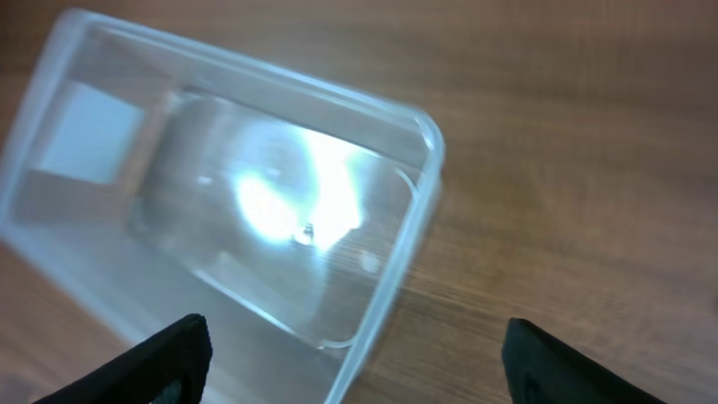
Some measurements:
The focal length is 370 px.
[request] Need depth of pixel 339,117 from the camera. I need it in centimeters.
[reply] 27.7 centimeters
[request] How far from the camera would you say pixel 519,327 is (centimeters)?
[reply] 8.7 centimeters
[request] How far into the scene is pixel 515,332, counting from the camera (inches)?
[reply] 3.5 inches
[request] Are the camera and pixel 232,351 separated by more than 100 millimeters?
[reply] Yes
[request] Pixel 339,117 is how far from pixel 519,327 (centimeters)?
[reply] 21.8 centimeters
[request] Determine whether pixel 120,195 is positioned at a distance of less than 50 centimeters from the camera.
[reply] Yes
